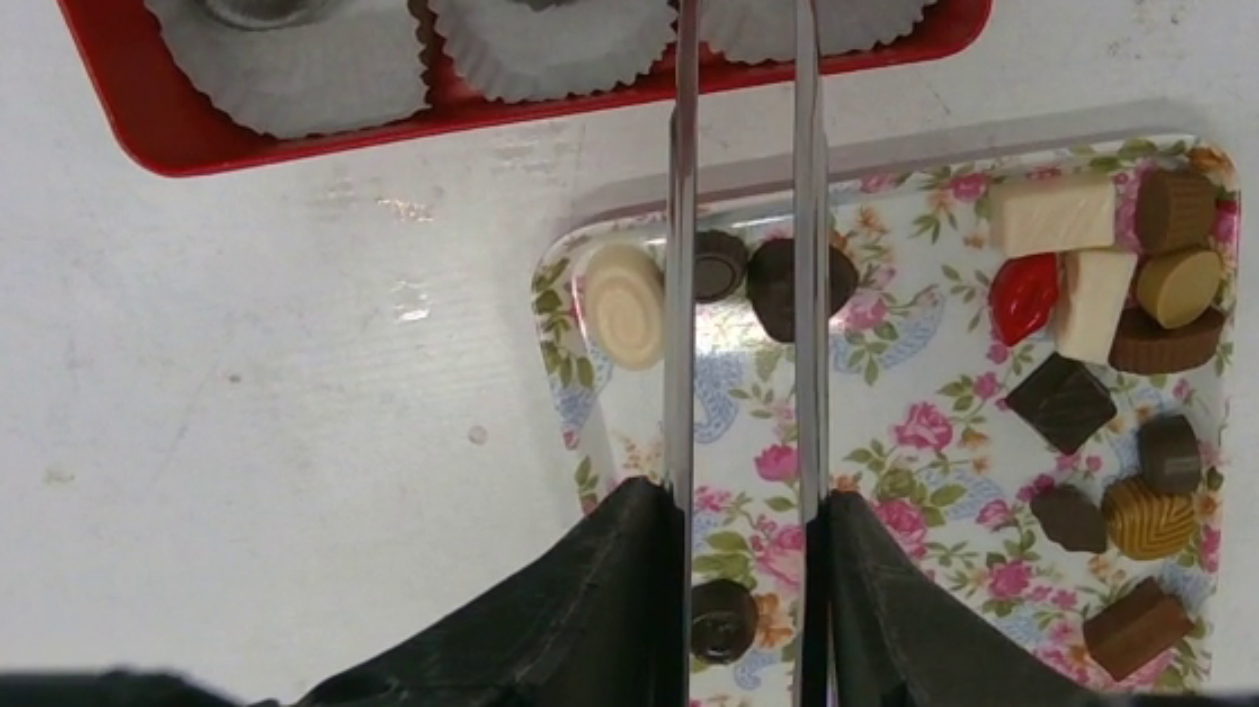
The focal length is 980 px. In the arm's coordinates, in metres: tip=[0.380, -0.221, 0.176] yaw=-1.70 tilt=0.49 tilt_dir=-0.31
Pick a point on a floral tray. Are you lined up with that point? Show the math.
Floral tray: at (933, 446)
Going straight down, the gripper lands at: (717, 256)
Offset right in the picture ≈ 0.072 m
Offset up in the picture ≈ -0.071 m
Picture right, in the arm's axes = (cos(yaw), sin(yaw)) = (cos(-1.70), sin(-1.70)) = (-0.129, -0.992)
Picture up, in the arm's axes = (-sin(yaw), cos(yaw)) = (0.992, -0.129)
Move = offset right × picture right + offset up × picture up = 0.072 × (-0.129, -0.992) + (-0.071) × (0.992, -0.129) = (-0.080, -0.062) m
New position = tip + move = (0.380, -0.221) + (-0.080, -0.062) = (0.300, -0.283) m
Length of the move = √((-0.080)² + (-0.062)²) = 0.101 m
Lined up (within 0.02 m)? 0.101 ≥ 0.02, so no
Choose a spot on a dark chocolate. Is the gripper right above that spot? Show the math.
Dark chocolate: at (1059, 401)
Going straight down, the gripper lands at: (717, 256)
Offset right in the picture ≈ 0.107 m
Offset up in the picture ≈ -0.049 m
Picture right, in the arm's axes = (cos(yaw), sin(yaw)) = (cos(-1.70), sin(-1.70)) = (-0.129, -0.992)
Picture up, in the arm's axes = (-sin(yaw), cos(yaw)) = (0.992, -0.129)
Move = offset right × picture right + offset up × picture up = 0.107 × (-0.129, -0.992) + (-0.049) × (0.992, -0.129) = (-0.062, -0.100) m
New position = tip + move = (0.380, -0.221) + (-0.062, -0.100) = (0.318, -0.321) m
Length of the move = √((-0.062)² + (-0.100)²) = 0.118 m
Lined up (within 0.02 m)? 0.118 ≥ 0.02, so no
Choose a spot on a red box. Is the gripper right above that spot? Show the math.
Red box: at (176, 136)
Going straight down, the gripper lands at: (717, 256)
Offset right in the picture ≈ -0.129 m
Offset up in the picture ≈ 0.040 m
Picture right, in the arm's axes = (cos(yaw), sin(yaw)) = (cos(-1.70), sin(-1.70)) = (-0.129, -0.992)
Picture up, in the arm's axes = (-sin(yaw), cos(yaw)) = (0.992, -0.129)
Move = offset right × picture right + offset up × picture up = -0.129 × (-0.129, -0.992) + 0.040 × (0.992, -0.129) = (0.056, 0.123) m
New position = tip + move = (0.380, -0.221) + (0.056, 0.123) = (0.436, -0.098) m
Length of the move = √(0.056² + 0.123²) = 0.135 m
Lined up (within 0.02 m)? 0.135 ≥ 0.02, so no
